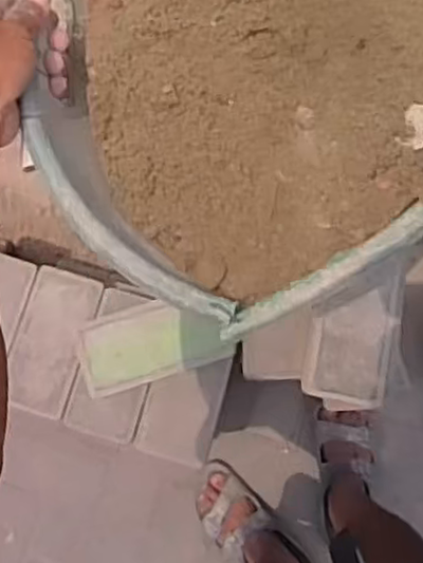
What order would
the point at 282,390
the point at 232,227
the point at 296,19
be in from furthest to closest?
the point at 282,390 → the point at 232,227 → the point at 296,19

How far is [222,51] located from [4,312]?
728mm

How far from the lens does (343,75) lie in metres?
0.45

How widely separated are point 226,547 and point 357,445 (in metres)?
0.28

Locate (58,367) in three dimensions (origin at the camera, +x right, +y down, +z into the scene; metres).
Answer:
(-0.215, 0.118, 1.061)

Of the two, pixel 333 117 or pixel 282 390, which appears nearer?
pixel 333 117

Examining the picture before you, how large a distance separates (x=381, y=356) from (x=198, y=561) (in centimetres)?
54.6

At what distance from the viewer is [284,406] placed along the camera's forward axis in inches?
51.46

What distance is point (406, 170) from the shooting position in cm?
46.8

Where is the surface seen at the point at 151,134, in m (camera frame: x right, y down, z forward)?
(-0.040, -0.100, 0.489)

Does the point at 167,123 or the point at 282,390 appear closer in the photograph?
the point at 167,123

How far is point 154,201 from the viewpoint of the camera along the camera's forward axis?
50.6cm

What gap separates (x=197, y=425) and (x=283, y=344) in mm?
163

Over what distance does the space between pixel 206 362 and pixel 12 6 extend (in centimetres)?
62.8

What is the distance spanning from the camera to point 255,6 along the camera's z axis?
446 millimetres

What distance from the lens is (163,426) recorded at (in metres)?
1.05

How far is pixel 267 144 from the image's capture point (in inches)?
18.75

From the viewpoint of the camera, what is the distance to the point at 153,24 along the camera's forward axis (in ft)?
1.50

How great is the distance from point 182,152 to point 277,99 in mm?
74

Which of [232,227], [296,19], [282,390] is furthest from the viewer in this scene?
[282,390]

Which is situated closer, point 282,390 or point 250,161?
point 250,161

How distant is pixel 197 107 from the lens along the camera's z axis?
47.9cm

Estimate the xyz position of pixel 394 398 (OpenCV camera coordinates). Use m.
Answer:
(0.324, 0.203, 1.311)
